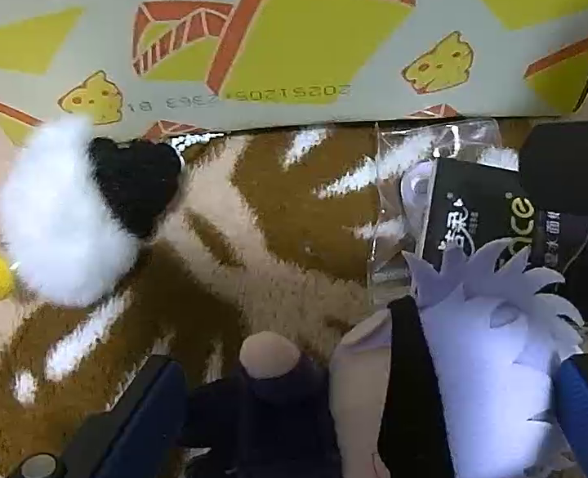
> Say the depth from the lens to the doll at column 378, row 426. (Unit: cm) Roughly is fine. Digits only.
11
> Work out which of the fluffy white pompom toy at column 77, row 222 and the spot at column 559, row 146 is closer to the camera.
spot at column 559, row 146
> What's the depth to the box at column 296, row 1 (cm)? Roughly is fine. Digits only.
14
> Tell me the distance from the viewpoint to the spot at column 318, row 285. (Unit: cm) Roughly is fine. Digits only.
17
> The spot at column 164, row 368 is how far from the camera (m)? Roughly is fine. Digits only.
0.11
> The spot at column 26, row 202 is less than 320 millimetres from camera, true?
yes
